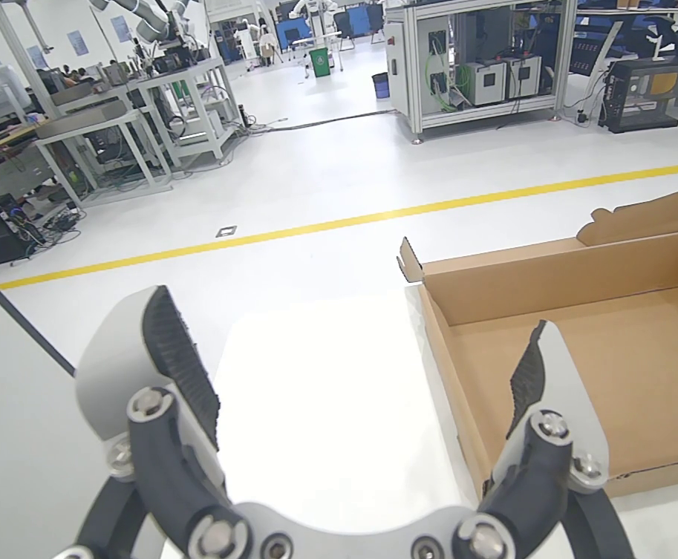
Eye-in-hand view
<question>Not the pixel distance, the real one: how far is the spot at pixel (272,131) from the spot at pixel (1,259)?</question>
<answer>Around 2.71 m.</answer>
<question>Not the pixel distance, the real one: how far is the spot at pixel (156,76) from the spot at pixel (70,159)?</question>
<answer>Around 1.21 m.</answer>
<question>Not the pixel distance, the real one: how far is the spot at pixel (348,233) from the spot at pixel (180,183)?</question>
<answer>Around 2.02 m.</answer>
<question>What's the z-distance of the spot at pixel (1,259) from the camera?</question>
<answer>2.67 m.</answer>
